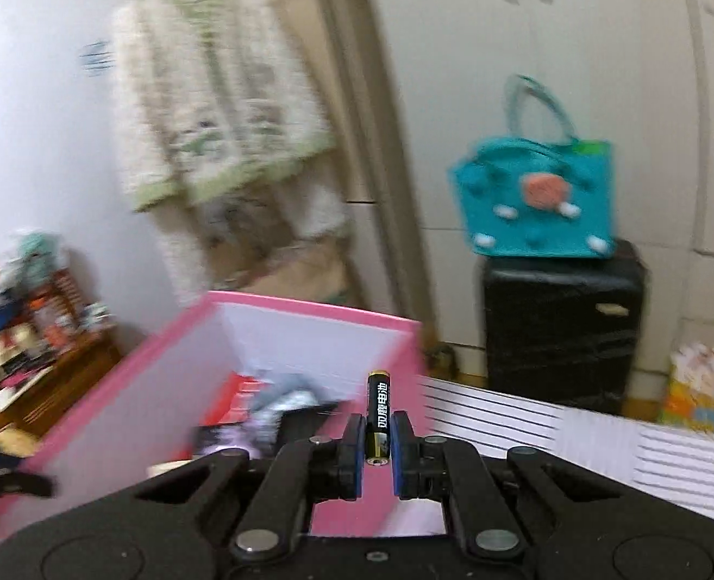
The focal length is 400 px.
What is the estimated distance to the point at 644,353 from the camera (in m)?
0.879

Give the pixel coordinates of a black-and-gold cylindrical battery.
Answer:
(380, 415)

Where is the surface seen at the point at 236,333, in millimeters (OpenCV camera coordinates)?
(-118, 41, 384)

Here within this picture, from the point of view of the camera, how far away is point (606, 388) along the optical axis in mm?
752

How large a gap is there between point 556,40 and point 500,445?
31.29 inches

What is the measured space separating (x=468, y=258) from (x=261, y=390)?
80.8 cm

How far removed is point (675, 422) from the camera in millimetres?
753

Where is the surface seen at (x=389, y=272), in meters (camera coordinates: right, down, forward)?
(0.105, -0.058, 1.326)

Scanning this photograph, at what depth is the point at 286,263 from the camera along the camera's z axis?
3.869 ft

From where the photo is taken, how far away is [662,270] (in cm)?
75.5

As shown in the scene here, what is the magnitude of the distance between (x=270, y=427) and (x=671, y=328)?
100.2cm

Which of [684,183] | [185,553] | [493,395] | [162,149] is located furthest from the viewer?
[162,149]

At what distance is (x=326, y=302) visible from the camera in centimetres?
123.1

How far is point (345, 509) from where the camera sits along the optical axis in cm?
20.1

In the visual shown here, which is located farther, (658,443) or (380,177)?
(380,177)

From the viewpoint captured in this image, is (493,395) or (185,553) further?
(493,395)

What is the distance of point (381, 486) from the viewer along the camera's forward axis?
235mm

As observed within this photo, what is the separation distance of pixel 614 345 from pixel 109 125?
1661 mm
